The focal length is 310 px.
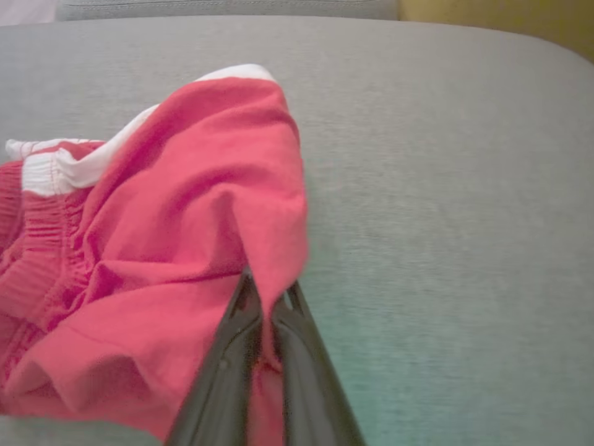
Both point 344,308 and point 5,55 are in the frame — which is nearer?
point 344,308

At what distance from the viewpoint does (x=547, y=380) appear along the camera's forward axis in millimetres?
158

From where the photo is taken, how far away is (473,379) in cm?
15.3

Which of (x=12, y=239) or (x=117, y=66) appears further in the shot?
(x=117, y=66)

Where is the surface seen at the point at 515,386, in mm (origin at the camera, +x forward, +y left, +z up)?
(154, -108, -81)

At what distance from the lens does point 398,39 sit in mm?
344

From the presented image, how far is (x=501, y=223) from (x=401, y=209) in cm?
6.4

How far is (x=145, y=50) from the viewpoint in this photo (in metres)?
0.284

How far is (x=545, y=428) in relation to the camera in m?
0.146

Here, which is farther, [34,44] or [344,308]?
[34,44]

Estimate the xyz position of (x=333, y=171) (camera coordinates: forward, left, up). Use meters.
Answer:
(0.215, -0.024, 0.035)

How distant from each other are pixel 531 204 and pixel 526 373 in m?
0.115

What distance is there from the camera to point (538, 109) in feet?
0.958

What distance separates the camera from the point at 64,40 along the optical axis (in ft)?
0.956

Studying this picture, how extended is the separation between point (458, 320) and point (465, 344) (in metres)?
0.012

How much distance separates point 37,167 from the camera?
0.144 metres

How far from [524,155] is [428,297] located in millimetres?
155

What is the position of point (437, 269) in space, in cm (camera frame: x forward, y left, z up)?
(18.3, -8.0, -2.7)

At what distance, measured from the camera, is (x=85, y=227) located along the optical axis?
0.140m

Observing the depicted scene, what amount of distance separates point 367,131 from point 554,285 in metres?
0.153

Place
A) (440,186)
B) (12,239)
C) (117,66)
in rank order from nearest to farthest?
(12,239) → (440,186) → (117,66)

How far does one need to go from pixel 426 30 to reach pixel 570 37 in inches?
11.58

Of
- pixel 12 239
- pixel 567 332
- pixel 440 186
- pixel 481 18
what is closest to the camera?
pixel 12 239
